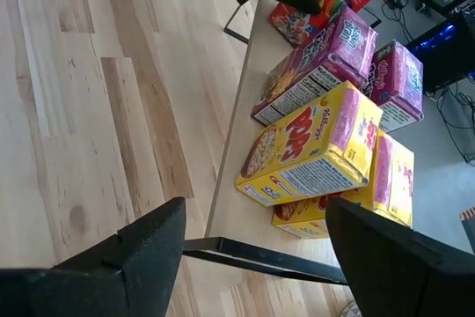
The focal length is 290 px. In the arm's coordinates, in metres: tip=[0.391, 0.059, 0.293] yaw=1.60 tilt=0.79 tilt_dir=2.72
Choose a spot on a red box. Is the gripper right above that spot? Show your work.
Red box: pixel (298, 25)
Going straight down, the gripper lands at: (145, 242)
Offset right in the picture: about 0.142 m
Offset up in the picture: about 0.268 m
Picture right, in the arm's axes = (cos(yaw), sin(yaw)) = (cos(1.60), sin(1.60)) = (-0.029, 1.000)
Picture up, in the arm's axes = (-sin(yaw), cos(yaw)) = (-1.000, -0.029)
Move = offset right * picture right + offset up * picture up = 0.142 * (-0.029, 1.000) + 0.268 * (-1.000, -0.029) = (-0.272, 0.134) m
Goal = tip + move = (0.391, 0.059) + (-0.272, 0.134) = (0.119, 0.193) m
Distance to move = sqrt((-0.272)^2 + 0.134^2) = 0.303 m
Lined up (within 0.02 m)? 0.303 >= 0.02, so no
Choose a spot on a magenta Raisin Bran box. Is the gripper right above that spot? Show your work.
Magenta Raisin Bran box: pixel (329, 61)
Going straight down, the gripper lands at: (145, 242)
Offset right in the picture: about 0.090 m
Offset up in the picture: about 0.127 m
Picture right, in the arm's axes = (cos(yaw), sin(yaw)) = (cos(1.60), sin(1.60)) = (-0.029, 1.000)
Picture up, in the arm's axes = (-sin(yaw), cos(yaw)) = (-1.000, -0.029)
Move = offset right * picture right + offset up * picture up = 0.090 * (-0.029, 1.000) + 0.127 * (-1.000, -0.029) = (-0.130, 0.086) m
Goal = tip + move = (0.391, 0.059) + (-0.130, 0.086) = (0.261, 0.145) m
Distance to move = sqrt((-0.130)^2 + 0.086^2) = 0.156 m
Lined up (within 0.02 m)? 0.156 >= 0.02, so no
